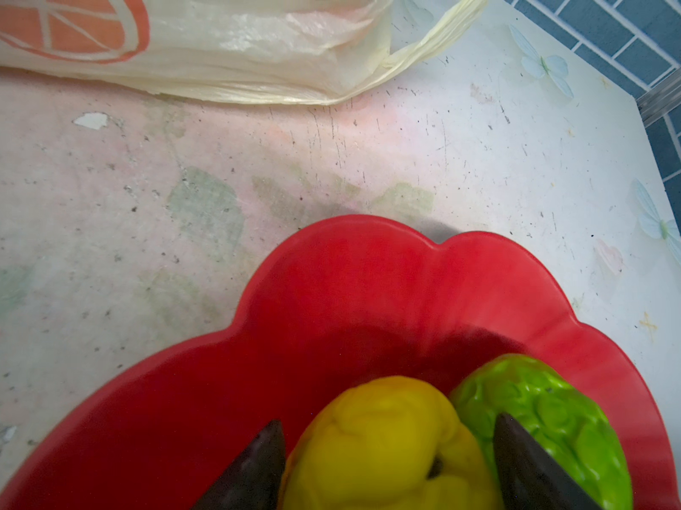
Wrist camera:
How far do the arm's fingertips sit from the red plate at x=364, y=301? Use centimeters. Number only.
5.1
